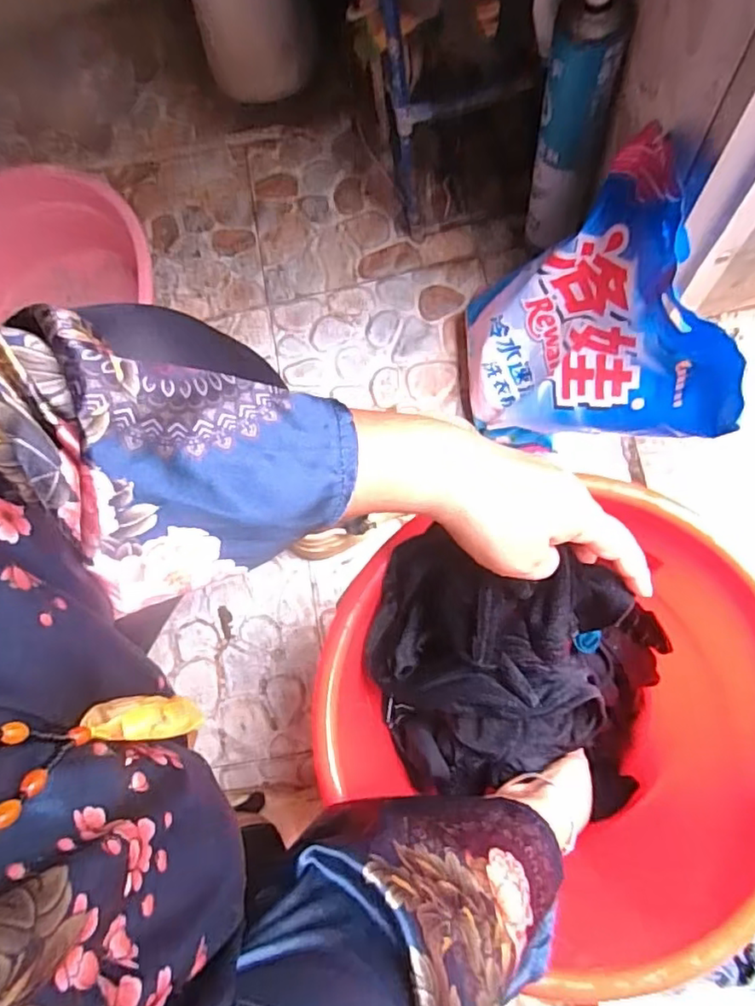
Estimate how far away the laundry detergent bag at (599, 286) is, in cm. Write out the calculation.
Edges: (653, 123), (653, 436)
Actual span ≈ 31.9 cm
Span in pixels = 436 − 123 = 313 px
Focal length ≈ 600 px
Depth = focal length × actual span / span in pixels = 600 × 31.9 / 313 = 61.2 cm
